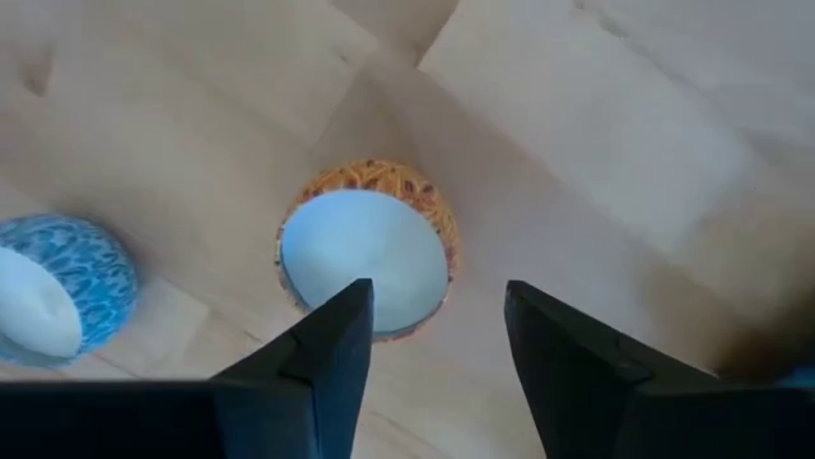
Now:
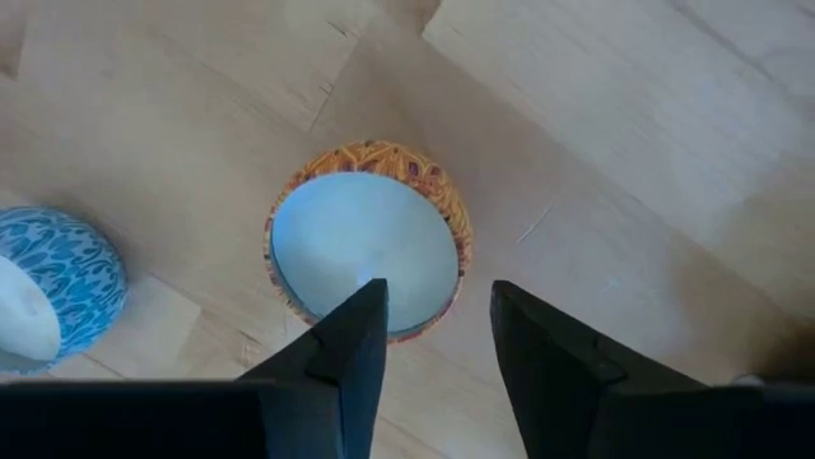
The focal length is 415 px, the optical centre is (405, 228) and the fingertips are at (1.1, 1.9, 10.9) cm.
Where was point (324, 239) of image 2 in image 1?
[330, 247]
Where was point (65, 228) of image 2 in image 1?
[86, 234]
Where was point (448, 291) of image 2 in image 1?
[439, 294]
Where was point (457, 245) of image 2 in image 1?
[447, 254]
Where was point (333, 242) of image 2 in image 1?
[337, 250]
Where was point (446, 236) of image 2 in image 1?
[437, 247]
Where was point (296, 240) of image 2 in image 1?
[304, 248]
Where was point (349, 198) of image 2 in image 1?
[352, 212]
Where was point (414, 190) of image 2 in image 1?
[409, 206]
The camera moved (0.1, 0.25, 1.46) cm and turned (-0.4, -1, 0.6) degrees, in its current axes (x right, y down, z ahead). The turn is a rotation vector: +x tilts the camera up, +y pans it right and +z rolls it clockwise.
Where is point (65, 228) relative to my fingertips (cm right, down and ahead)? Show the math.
In image 1: (86, 234)
Lens distortion: small
With the camera's turn undone = (86, 234) rotated by (0.4, 1, -0.6) degrees = (97, 234)
Parallax in x = 97 − 65 = 32 px
Pixels from centre = 97 − 405 = -308 px
Depth = (focal length × move right − pixels from centre × move ahead) / parallax = (415 × 0.1 − (-308) × 1.46) / 32 = (41.5 − (-449.68)) / 32 = 491.18 / 32 = 15.3 cm
Right of the camera ≈ -12.7 cm
Down from the camera ≈ 0.0 cm
From the fingertips = (right, down, depth) − fingertips = (-12.7, 0.0, 15.3) − (1.1, 1.9, 10.9) = (-13.8, -1.9, 4.4) cm
Would the fingertips close on that exact spot? no
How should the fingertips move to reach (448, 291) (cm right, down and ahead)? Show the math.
In image 1: (439, 294)
Lens distortion: small
With the camera's turn undone = (439, 294) rotated by (0.4, 1, -0.6) degrees = (447, 291)
Parallax in x = 447 − 448 = -1 px, too small to triangulate
Estimated depth ≈ 12.0 cm
Right of the camera = (x − centre x) × depth / focal length = (448 − 405) × 12.0 / 415 = 1.2 cm
Down from the camera = (y − centre y) × depth / focal length = (291 − 228) × 12.0 / 415 = 1.8 cm
From the fingertips = (right, down, depth) − fingertips = (1.2, 1.8, 12.0) − (1.1, 1.9, 10.9) = (0.1, -0.1, 1.1) cm
Would the fingertips close on that exact spot? maybe
